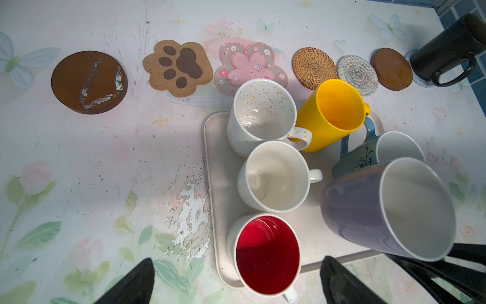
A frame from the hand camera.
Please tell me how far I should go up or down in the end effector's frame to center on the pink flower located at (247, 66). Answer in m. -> 0.093m up
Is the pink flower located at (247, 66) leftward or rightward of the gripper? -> right
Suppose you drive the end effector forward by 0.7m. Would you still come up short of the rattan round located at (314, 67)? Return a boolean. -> false
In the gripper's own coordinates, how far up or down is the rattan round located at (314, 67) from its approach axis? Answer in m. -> 0.091m up
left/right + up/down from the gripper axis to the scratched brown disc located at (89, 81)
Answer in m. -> 0.245m to the left, 0.070m up
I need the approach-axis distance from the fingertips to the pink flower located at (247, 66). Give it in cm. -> 33.8cm
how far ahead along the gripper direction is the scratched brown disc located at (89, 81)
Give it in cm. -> 24.4cm
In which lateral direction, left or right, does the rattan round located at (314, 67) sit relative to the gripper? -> right
